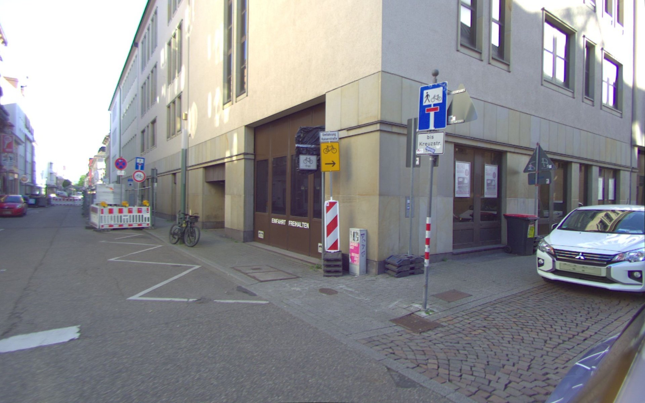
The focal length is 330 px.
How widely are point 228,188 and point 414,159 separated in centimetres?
866

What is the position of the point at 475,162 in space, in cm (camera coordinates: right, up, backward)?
(403, 86, -855)

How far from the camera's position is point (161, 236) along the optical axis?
528 inches

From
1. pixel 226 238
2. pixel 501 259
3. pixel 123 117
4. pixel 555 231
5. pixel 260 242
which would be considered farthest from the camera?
pixel 123 117

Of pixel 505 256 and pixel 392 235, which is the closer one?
pixel 392 235

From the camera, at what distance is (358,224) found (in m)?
7.22

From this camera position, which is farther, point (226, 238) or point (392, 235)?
point (226, 238)

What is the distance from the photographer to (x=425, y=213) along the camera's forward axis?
24.5 ft

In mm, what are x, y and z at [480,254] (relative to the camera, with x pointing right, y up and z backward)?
(4193, -1407, -8594)

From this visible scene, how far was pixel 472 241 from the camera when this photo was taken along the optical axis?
8.60 meters

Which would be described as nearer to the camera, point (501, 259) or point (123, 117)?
point (501, 259)

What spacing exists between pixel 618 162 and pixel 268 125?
14.2 metres

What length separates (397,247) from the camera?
7.01 m

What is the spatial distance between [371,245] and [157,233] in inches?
434

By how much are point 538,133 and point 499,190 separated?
265cm

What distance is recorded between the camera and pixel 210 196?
53.4 feet

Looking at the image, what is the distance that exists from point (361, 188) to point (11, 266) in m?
7.99

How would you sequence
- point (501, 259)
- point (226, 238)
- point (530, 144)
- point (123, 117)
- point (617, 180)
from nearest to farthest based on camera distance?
point (501, 259)
point (530, 144)
point (226, 238)
point (617, 180)
point (123, 117)

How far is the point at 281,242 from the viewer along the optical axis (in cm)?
1077

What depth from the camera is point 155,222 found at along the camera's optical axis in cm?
2017

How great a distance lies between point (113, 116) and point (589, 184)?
63.5 meters

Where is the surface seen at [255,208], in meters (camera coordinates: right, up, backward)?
(-2.31, -0.37, -12.31)

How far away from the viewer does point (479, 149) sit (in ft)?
28.8
